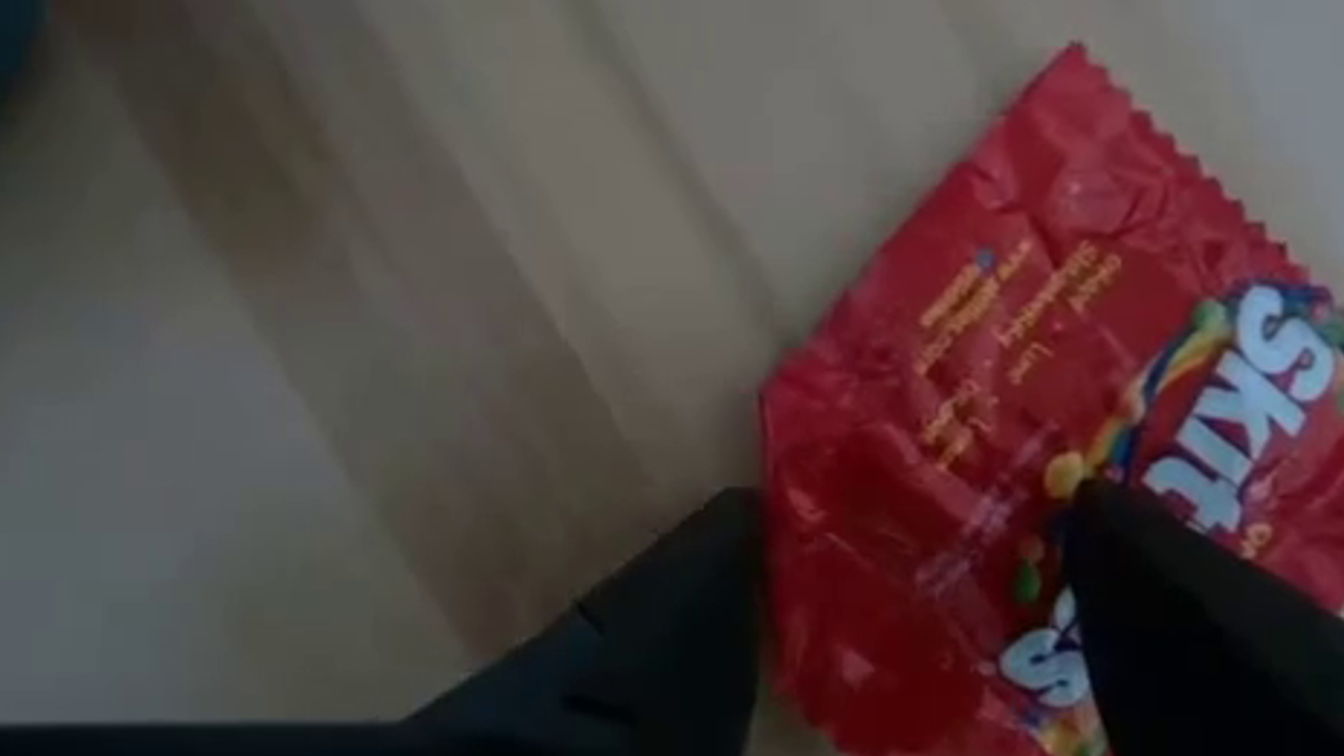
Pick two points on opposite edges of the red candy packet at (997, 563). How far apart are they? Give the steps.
Real span ≈ 7.3 cm
Edges: (839, 745), (1278, 244)
Span in the image = sqrt((1278 - 839)^2 + (745 - 244)^2) = 666 px
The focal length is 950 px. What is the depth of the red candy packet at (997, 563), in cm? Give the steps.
Depth = focal length * real span / span in the image = 950 * 7.3 / 666 = 10.4 cm
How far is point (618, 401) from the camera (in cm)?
10.3
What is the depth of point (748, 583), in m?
0.092
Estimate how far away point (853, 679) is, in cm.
9.7
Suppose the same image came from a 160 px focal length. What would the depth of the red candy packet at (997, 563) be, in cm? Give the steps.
Depth = focal length * real span / span in the image = 160 * 7.3 / 666 = 1.8 cm
